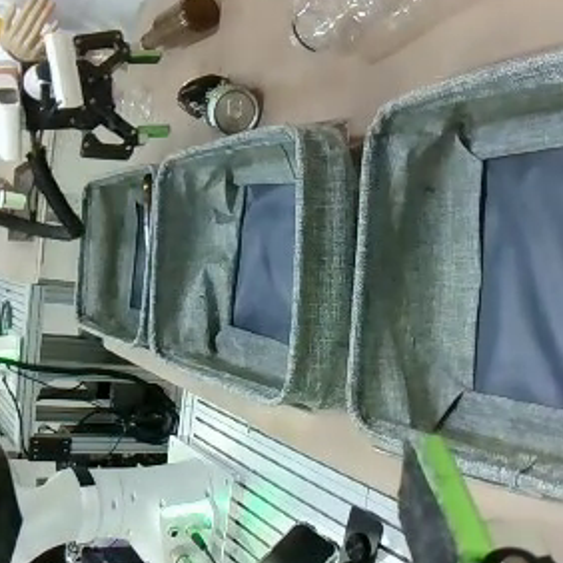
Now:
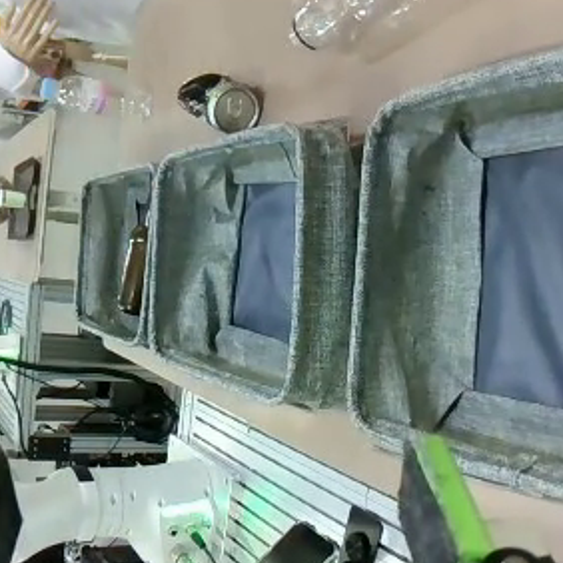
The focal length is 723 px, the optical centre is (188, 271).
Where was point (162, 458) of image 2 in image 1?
[163, 458]
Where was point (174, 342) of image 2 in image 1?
[174, 343]
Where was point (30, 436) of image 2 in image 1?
[31, 437]
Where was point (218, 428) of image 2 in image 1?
[218, 428]
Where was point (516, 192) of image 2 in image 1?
[516, 193]
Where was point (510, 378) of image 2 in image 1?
[508, 378]
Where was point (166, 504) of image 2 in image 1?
[167, 504]
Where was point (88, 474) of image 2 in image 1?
[89, 475]
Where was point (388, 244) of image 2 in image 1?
[387, 245]
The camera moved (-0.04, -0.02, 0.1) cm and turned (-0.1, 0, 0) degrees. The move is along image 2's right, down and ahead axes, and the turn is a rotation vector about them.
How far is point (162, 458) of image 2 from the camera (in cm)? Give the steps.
Match in image 1: (163, 458)
Lens distortion: small
Corrected for the turn = (163, 458) rotated by (0.1, 0, 0) degrees = (163, 457)
Disparity in x = 163 - 162 = 1 px, too small to triangulate
Depth by eye ≈ 256.3 cm
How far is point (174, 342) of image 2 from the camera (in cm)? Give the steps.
Match in image 1: (174, 343)
Lens distortion: small
Corrected for the turn = (174, 343) rotated by (0.1, 0, 0) degrees = (174, 342)
Disparity in x = 174 - 174 = 0 px, too small to triangulate
Depth by eye ≈ 79.4 cm
